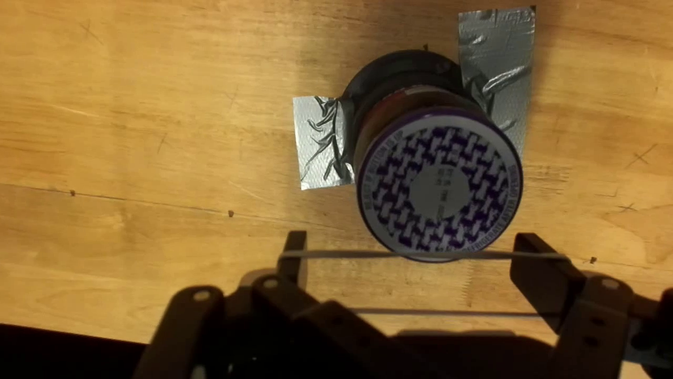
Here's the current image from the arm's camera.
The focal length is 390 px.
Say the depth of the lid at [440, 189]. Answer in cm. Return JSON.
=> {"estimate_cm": 16.1}
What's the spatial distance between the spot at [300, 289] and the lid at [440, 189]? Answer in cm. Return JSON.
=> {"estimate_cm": 7.8}
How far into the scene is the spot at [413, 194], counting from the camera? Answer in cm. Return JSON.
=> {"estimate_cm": 16.2}
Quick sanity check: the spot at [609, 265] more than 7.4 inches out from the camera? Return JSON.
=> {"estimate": true}
